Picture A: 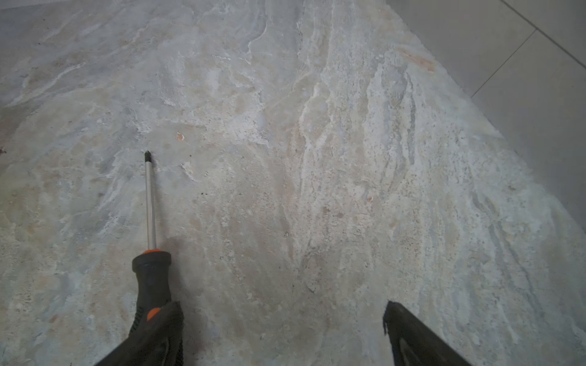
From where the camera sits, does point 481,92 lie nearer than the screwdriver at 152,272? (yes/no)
no
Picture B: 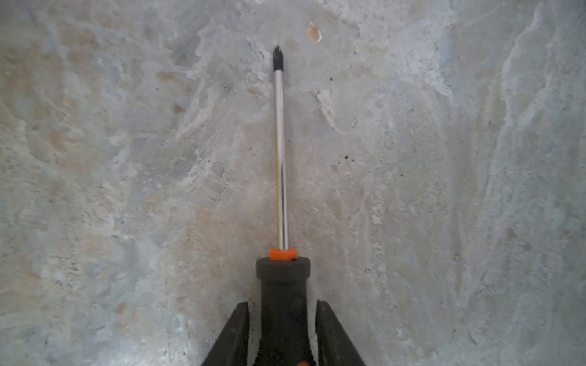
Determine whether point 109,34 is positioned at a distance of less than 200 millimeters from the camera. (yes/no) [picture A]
no
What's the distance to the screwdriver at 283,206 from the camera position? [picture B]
~105 millimeters
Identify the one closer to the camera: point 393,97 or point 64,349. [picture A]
point 64,349
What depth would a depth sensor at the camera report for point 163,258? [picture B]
~100 millimeters
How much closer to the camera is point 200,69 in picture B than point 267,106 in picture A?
126 millimeters
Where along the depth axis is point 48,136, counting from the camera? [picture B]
~98 millimeters
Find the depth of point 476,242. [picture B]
~123 millimeters
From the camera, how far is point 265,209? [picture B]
~108 millimeters
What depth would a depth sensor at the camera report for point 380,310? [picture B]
~112 millimeters
